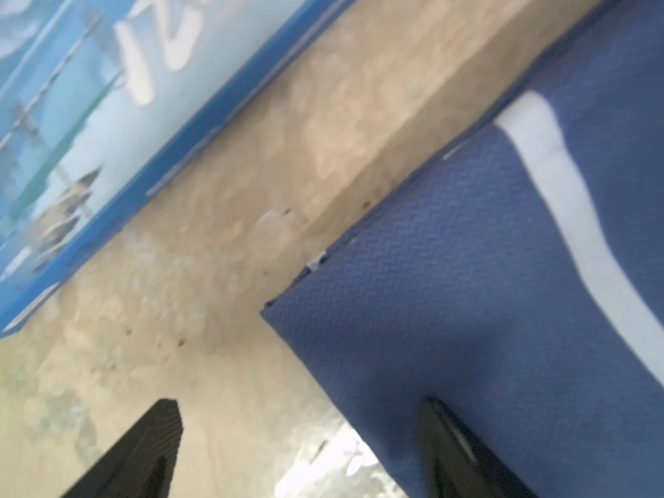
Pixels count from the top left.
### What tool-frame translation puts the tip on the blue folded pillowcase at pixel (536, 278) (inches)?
Right: 2.4 inches; up: 1.7 inches; forward: 0.3 inches.

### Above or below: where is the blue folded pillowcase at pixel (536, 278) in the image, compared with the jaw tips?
Above.

